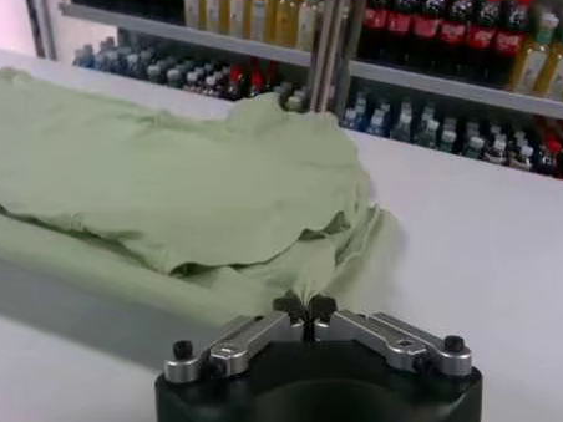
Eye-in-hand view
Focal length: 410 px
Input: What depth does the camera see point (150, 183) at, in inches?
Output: 15.3 in
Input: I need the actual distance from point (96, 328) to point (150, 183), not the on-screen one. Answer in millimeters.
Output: 162 mm
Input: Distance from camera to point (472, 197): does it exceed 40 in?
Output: nope
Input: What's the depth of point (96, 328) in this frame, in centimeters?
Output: 25.9 cm
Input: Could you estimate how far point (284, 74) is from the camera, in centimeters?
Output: 144.3 cm
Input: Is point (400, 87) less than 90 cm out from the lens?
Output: nope
